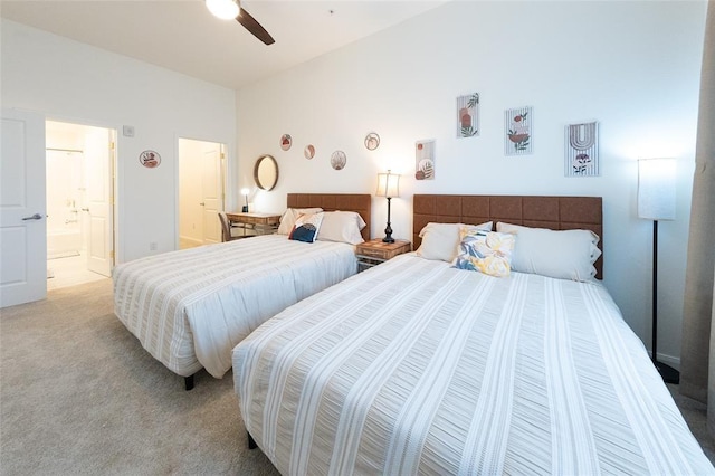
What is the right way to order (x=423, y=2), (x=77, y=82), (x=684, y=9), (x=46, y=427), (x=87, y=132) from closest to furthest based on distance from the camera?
1. (x=46, y=427)
2. (x=684, y=9)
3. (x=423, y=2)
4. (x=77, y=82)
5. (x=87, y=132)

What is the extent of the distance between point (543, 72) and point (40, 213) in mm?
5287

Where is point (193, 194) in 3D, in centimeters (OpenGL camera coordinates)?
(-342, 90, -621)

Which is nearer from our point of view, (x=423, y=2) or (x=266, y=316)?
(x=266, y=316)

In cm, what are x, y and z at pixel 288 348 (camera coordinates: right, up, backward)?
(-27, -44, -118)

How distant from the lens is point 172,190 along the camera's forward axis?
4.56 m

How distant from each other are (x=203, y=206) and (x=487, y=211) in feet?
17.5

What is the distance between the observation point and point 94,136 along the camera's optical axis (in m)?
4.34

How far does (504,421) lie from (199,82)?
5.71 metres

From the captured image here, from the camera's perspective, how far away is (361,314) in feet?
4.83

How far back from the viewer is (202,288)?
1901 millimetres

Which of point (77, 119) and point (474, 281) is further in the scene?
point (77, 119)

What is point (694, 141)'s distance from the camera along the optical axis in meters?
1.99

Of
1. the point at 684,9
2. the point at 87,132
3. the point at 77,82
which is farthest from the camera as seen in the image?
the point at 87,132

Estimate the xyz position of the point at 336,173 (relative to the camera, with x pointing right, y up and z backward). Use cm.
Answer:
(-27, 84, -388)

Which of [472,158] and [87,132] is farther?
[87,132]

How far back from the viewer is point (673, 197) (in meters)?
1.91

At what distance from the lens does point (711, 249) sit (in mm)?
1711

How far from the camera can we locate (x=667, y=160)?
1.90 meters

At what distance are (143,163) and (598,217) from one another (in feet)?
17.5

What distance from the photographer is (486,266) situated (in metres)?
2.18

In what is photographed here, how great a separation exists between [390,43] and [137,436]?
3.94 metres

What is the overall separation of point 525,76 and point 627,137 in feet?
3.02
